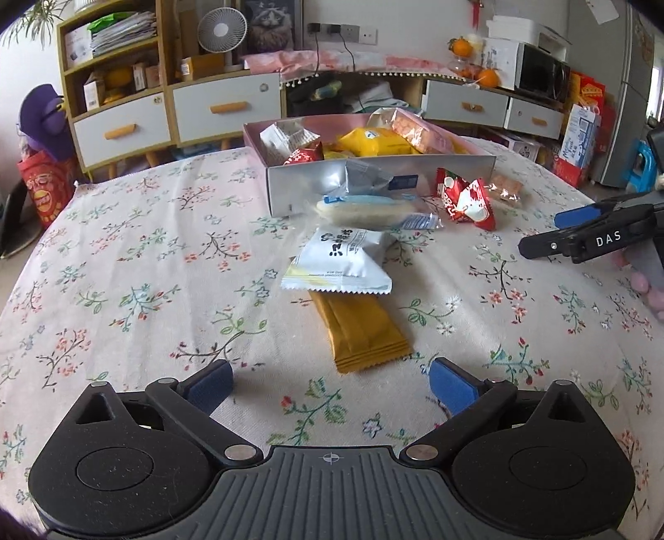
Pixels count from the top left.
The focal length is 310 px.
For this image, determine the depth of the spot at (591, 261).
Answer:
22.5 cm
In this image, which is closer: the spot at (440, 343) or the spot at (296, 81)?
Answer:
The spot at (440, 343)
Measure how far the spot at (98, 301) and the spot at (349, 327) are from each other.
Answer:
18.6 cm
Has the spot at (542, 266) got more than 50 cm of space between it and the camera?
Answer:
No
What's the range from the camera to the spot at (349, 327)?
Answer:
16.1 cm
Tell me the distance from the viewpoint to the spot at (234, 177).
Answer:
33.1 cm
camera to the spot at (98, 301) distance pls
Answer:
18.4 cm
Quick check: how far is the spot at (542, 266) from the spot at (440, 343)?
Answer:
13.2 cm
